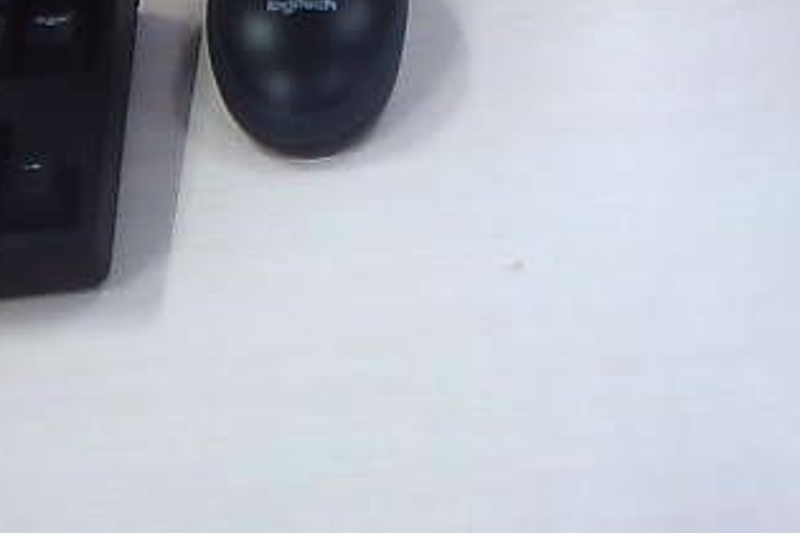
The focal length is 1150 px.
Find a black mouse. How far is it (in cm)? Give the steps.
Position in the image: (311, 34)
Endpoints: (207, 35), (402, 50)
Apparent span = sqrt((402 - 207)^2 + (50 - 35)^2) = 196 px
Actual span: about 5.7 cm
Distance from the camera = focal length * actual span / apparent span = 1150 * 5.7 / 196 = 33.4 cm
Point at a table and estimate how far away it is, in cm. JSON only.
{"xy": [638, 341], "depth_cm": 27.0}
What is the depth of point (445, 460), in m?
0.247
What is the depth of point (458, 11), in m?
0.387
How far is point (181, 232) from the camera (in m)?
0.309
